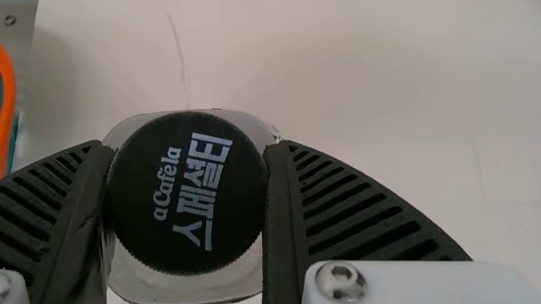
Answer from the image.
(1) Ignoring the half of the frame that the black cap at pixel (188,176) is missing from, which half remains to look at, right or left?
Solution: left
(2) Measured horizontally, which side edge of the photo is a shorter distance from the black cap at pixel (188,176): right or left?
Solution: left
